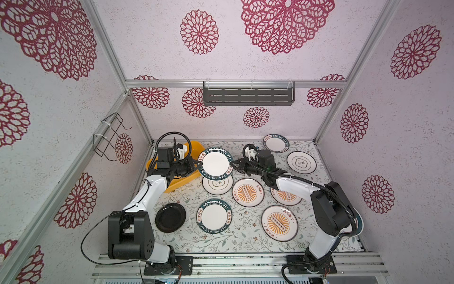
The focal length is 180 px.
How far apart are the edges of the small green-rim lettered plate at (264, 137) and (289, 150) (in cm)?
18.9
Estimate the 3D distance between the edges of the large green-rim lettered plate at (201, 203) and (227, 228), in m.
0.180
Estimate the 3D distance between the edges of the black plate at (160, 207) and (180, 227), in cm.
15.0
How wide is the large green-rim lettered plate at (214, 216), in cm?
17.5
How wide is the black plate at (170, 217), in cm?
14.9
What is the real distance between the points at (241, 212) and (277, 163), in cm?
41.2
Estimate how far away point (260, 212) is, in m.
0.908
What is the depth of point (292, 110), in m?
1.116
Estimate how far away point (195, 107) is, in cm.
109.4
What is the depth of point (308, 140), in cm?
125.5
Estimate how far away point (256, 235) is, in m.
0.843
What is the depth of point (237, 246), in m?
0.807
